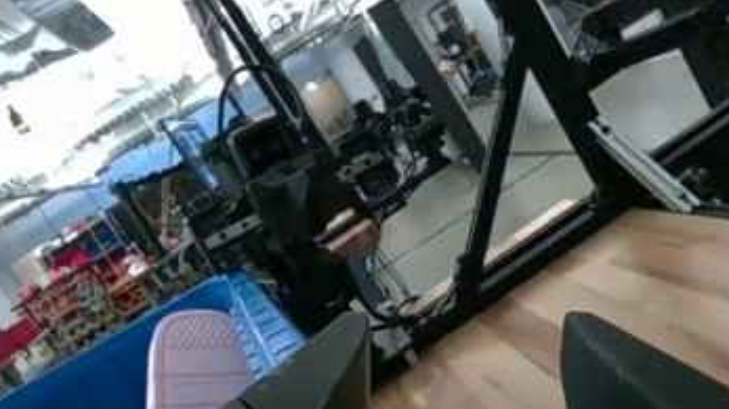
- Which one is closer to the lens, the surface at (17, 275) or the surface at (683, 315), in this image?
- the surface at (683, 315)
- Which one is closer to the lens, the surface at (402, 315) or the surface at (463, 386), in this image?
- the surface at (463, 386)
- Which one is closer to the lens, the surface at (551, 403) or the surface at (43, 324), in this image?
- the surface at (551, 403)
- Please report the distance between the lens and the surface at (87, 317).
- 213.0 inches
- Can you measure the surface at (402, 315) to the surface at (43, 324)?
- 208.6 inches
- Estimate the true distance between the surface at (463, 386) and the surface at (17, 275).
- 230.7 inches
